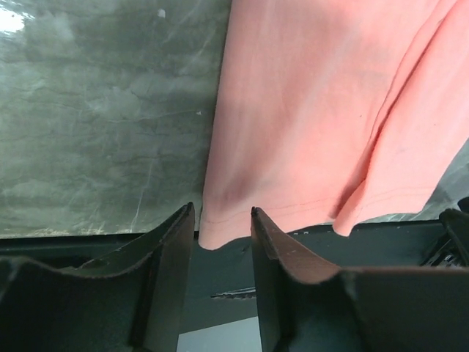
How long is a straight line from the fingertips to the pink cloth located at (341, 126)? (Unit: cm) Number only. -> 9.0
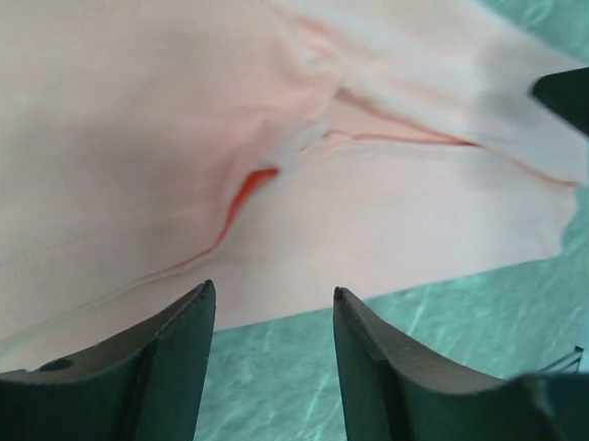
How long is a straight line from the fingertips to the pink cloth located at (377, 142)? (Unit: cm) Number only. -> 16.2
